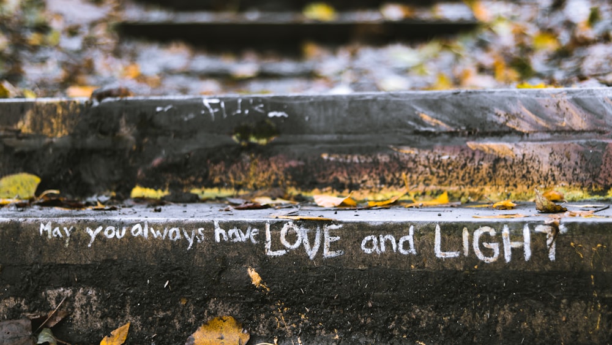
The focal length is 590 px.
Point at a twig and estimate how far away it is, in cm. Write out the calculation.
Pixel: (51, 314)
Endpoints: (35, 332), (67, 296)
Apparent size = √((67 - 35)² + (332 - 296)²) = 48 px
Real size ≈ 6.3 cm
Depth = focal length · real size / apparent size = 590 · 6.3 / 48 = 77.4 cm
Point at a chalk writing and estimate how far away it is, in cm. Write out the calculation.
Pixel: (324, 239)
Endpoints: (38, 228), (552, 246)
Apparent size = √((552 - 38)² + (246 - 228)²) = 514 px
Real size ≈ 65.2 cm
Depth = focal length · real size / apparent size = 590 · 65.2 / 514 = 74.8 cm
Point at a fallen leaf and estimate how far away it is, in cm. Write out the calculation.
Pixel: (304, 218)
Endpoints: (274, 217), (335, 219)
Apparent size = √((335 - 274)² + (219 - 217)²) = 61 px
Real size ≈ 7.8 cm
Depth = focal length · real size / apparent size = 590 · 7.8 / 61 = 75.4 cm
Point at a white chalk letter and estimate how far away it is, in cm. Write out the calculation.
Pixel: (485, 244)
Endpoints: (480, 227), (490, 263)
Apparent size = √((490 - 480)² + (263 - 227)²) = 37 px
Real size ≈ 4.5 cm
Depth = focal length · real size / apparent size = 590 · 4.5 / 37 = 71.8 cm
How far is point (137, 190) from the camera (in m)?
0.978
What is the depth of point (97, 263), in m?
0.781
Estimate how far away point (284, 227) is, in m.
0.755
